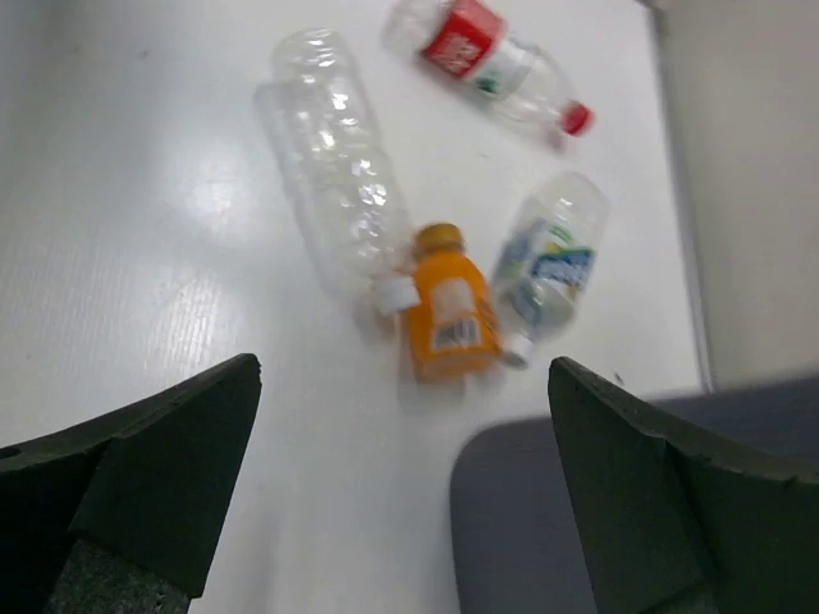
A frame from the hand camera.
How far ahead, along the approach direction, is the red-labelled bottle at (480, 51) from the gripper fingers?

about 38.9 centimeters

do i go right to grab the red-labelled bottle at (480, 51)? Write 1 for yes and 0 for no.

1

